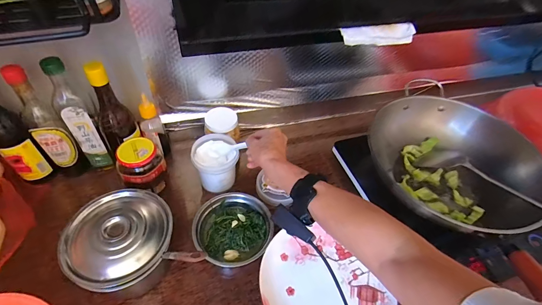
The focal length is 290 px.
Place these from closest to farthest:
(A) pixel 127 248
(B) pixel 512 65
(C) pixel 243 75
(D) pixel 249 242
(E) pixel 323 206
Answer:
(E) pixel 323 206
(A) pixel 127 248
(D) pixel 249 242
(C) pixel 243 75
(B) pixel 512 65

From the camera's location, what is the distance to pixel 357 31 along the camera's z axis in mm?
589

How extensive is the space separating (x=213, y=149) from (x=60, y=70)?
0.297 metres

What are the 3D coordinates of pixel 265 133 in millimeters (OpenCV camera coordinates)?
(-9, -34, 519)

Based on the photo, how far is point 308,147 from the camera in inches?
31.99

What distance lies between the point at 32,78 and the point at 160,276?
443mm

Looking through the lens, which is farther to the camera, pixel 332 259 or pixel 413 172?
pixel 413 172

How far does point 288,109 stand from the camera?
0.801m

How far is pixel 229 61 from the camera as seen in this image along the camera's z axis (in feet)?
2.903

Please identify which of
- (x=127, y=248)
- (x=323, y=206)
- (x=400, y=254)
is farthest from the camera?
(x=127, y=248)

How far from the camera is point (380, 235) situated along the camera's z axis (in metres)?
0.324

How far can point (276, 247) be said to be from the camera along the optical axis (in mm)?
565

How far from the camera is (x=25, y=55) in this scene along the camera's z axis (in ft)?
1.762

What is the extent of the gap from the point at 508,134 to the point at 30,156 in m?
0.977

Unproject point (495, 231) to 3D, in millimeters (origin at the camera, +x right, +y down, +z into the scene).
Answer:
(362, 128, 472)

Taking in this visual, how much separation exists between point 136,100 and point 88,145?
0.133 metres

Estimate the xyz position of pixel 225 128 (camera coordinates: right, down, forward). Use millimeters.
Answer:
(-105, -55, 674)

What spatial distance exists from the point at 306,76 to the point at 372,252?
0.745 m

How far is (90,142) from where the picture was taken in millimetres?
601

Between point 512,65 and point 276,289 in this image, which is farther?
point 512,65

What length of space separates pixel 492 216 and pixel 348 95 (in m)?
0.447

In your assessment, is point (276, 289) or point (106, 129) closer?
point (276, 289)

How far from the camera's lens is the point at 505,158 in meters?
0.624
